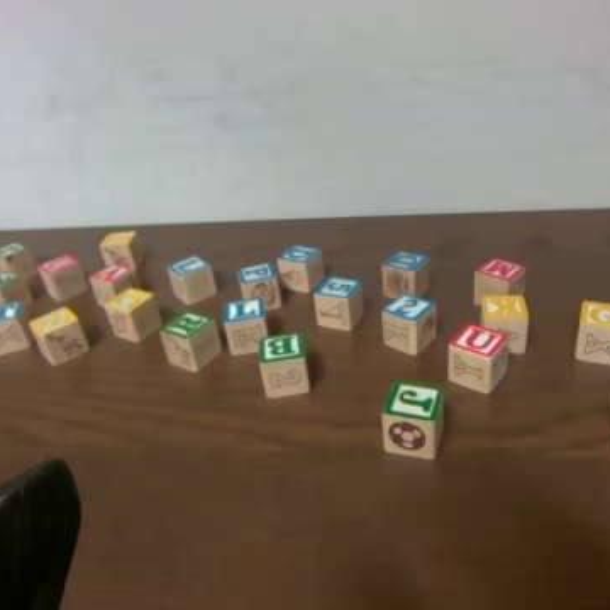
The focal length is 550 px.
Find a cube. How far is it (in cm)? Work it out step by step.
Location: (475, 354)
Edge pixels: (469, 386), (485, 329)
Size in the image = √((485 − 469)² + (386 − 329)²) = 59 px
Real size ≈ 3.9 cm
Distance from the camera = focal length × real size / size in the image = 550 × 3.9 / 59 = 36.4 cm
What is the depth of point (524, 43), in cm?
51.4
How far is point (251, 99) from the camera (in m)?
0.572
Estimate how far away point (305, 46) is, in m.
0.539
